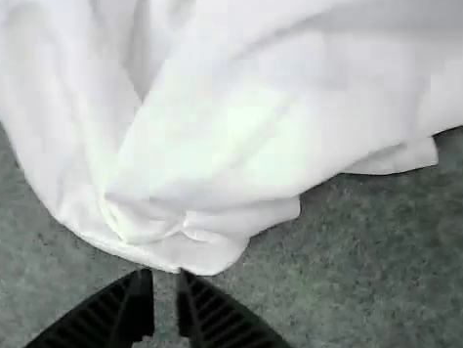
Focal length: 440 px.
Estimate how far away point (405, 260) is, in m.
0.22
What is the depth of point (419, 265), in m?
0.22
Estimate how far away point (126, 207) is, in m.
0.20
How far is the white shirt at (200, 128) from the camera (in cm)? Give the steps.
Actual size ≈ 19.1 cm
Edges: (4, 128), (451, 128)
Size in pixels = 451 - 4 = 447 px
Depth = focal length · actual size / size in pixels = 440 · 19.1 / 447 = 18.8 cm
